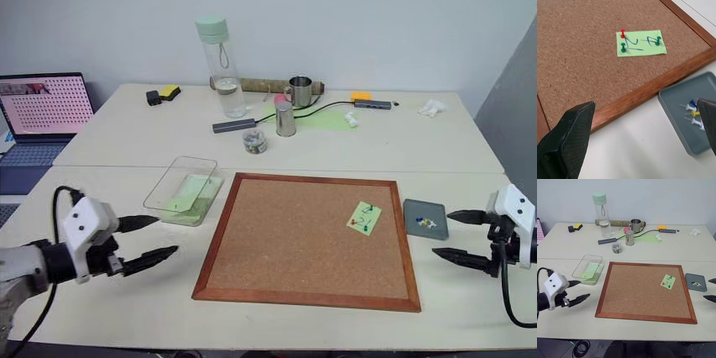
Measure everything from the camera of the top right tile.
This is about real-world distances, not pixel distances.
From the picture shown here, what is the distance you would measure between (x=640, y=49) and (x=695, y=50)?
8.9 centimetres

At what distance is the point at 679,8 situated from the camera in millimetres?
278

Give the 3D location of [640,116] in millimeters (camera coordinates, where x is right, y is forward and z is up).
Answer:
(19, 195, -35)

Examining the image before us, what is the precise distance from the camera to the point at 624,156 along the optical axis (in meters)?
0.175

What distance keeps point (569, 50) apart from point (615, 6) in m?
0.128

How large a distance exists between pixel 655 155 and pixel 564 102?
133 millimetres

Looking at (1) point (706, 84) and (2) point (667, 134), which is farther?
(1) point (706, 84)

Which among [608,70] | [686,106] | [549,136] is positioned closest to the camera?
[549,136]

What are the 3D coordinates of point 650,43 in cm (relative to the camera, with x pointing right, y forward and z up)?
(4.0, 24.0, 7.6)

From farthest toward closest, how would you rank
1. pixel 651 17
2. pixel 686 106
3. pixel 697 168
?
pixel 651 17 > pixel 686 106 > pixel 697 168

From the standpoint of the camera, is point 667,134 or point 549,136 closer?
point 549,136

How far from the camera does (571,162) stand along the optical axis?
2.61 inches

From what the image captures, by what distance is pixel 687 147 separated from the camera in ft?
0.562

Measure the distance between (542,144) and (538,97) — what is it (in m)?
0.163

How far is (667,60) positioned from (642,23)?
3.44 inches

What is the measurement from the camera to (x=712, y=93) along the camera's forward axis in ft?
0.671

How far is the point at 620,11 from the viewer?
0.896 feet

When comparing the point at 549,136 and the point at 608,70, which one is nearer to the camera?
the point at 549,136

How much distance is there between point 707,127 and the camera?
3.42 inches

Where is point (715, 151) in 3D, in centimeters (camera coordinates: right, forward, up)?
(4.8, 7.7, -3.4)

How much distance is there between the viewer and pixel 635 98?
0.196 m

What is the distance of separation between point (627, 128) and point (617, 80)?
6.7 cm

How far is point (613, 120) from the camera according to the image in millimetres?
193
